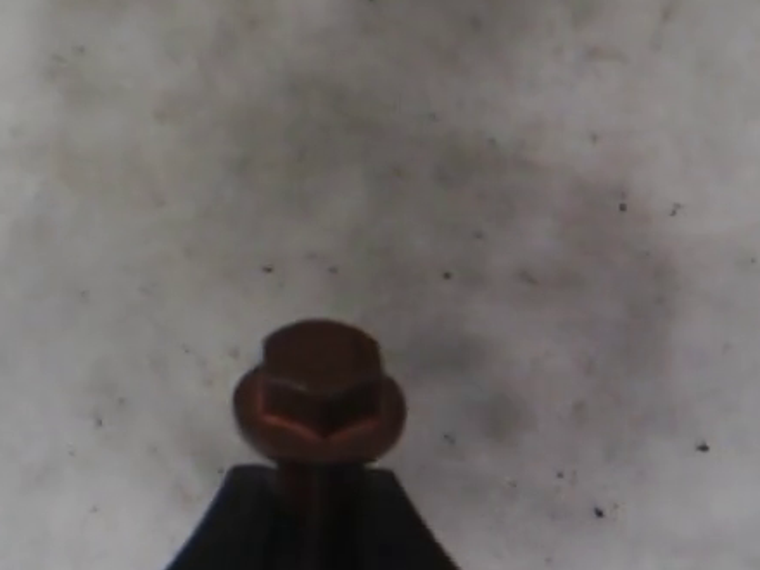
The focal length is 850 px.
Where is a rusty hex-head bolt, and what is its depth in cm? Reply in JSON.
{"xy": [320, 403], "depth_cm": 8.8}
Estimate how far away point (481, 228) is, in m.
0.123
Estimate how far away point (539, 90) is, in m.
0.120
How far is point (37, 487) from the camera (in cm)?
13.3
